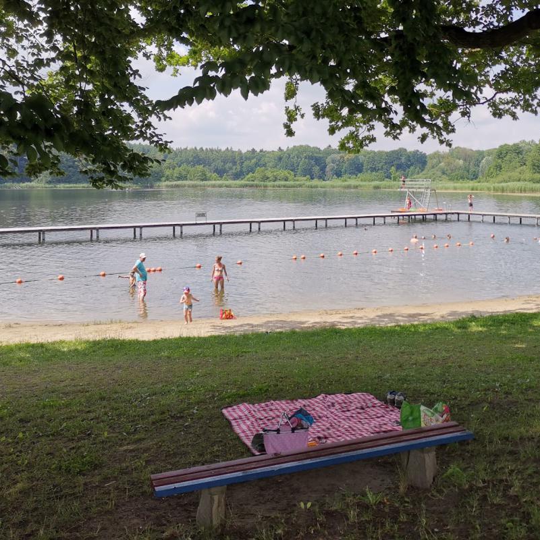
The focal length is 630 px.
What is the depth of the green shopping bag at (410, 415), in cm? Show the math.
Edge pixels: (406, 401), (406, 429)
Physical size ≈ 19.5 cm
Size in pixels = 429 − 401 = 28 px
Distance = focal length × physical size / size in pixels = 630 × 19.5 / 28 = 438.8 cm
